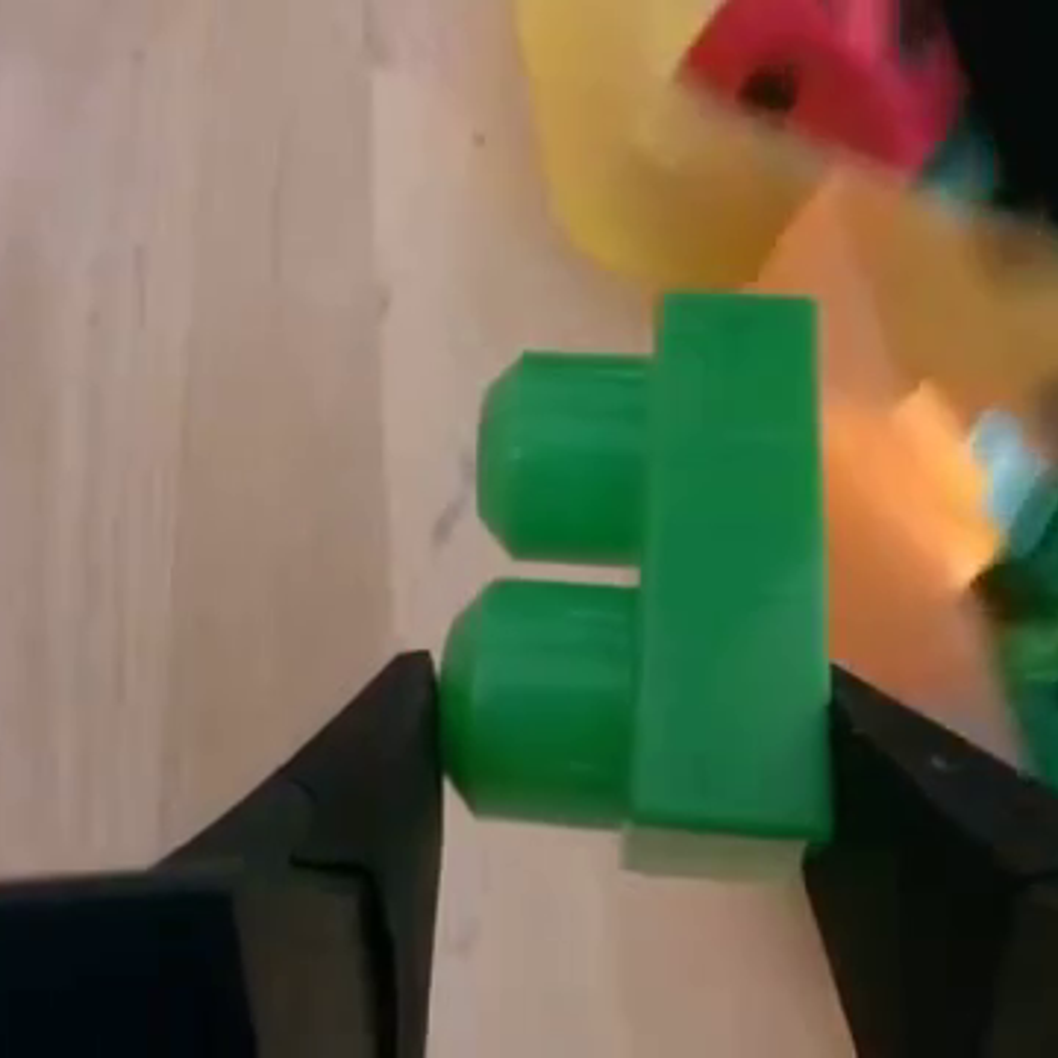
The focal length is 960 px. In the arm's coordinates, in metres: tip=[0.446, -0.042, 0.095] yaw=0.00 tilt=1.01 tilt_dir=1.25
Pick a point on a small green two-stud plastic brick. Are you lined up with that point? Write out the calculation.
Small green two-stud plastic brick: at (636, 695)
Going straight down, the gripper lands at: (621, 697)
Error right in the picture ≈ -0.006 m
Error up in the picture ≈ -0.006 m
Picture right, in the arm's axes = (cos(yaw), sin(yaw)) = (cos(0.00), sin(0.00)) = (1.000, 0.000)
Picture up, in the arm's axes = (-sin(yaw), cos(yaw)) = (0.000, 1.000)
Move = error right × picture right + error up × picture up = -0.006 × (1.000, 0.000) + (-0.006) × (0.000, 1.000) = (-0.006, -0.006) m
New position = tip + move = (0.446, -0.042) + (-0.006, -0.006) = (0.440, -0.048) m
Distance to move = √((-0.006)² + (-0.006)²) = 0.008 m
Lined up (within 0.02 m)? 0.008 < 0.02, so yes
